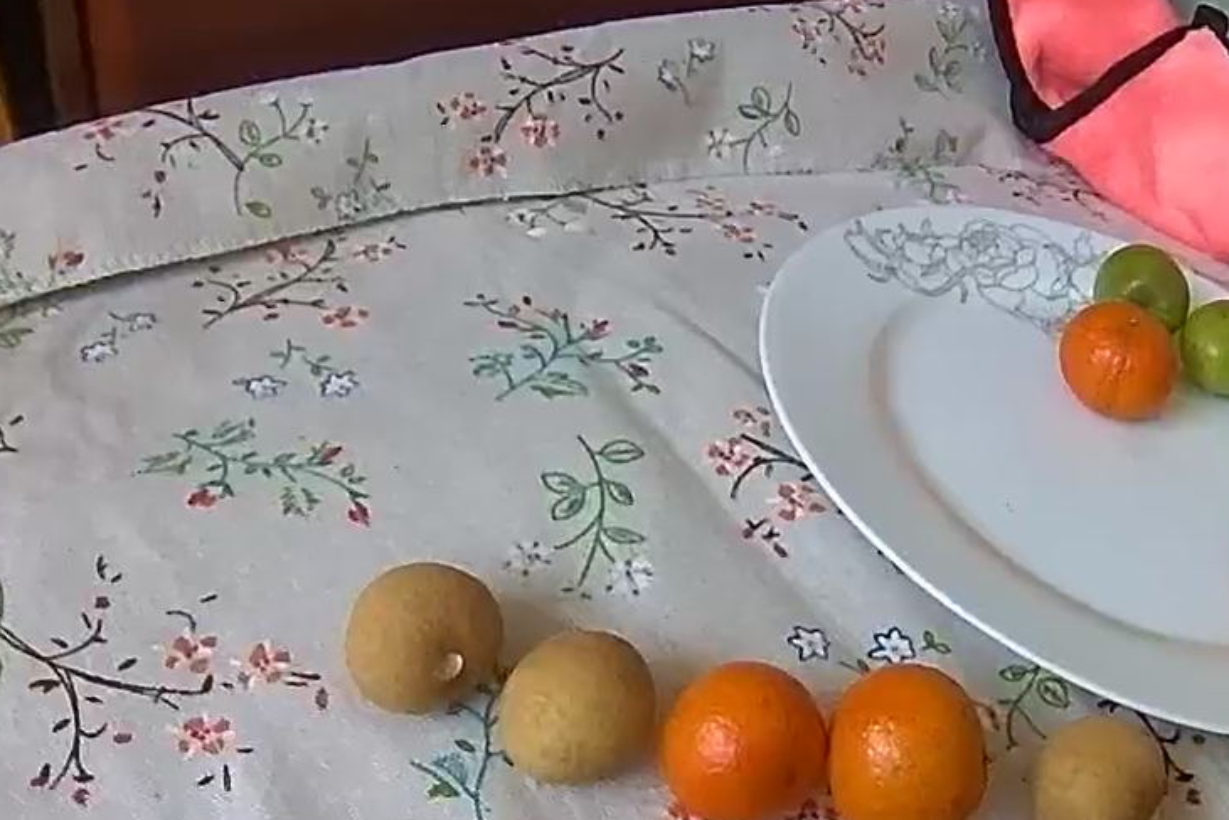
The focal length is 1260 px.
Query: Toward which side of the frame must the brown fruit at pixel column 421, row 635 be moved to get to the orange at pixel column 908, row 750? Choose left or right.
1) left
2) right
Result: 2) right
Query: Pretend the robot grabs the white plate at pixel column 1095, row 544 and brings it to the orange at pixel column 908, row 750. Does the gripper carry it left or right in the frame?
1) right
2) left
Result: 2) left
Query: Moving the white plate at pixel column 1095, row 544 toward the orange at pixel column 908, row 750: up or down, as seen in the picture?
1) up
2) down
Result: 2) down
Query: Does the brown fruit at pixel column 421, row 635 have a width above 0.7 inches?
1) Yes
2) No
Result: 1) Yes
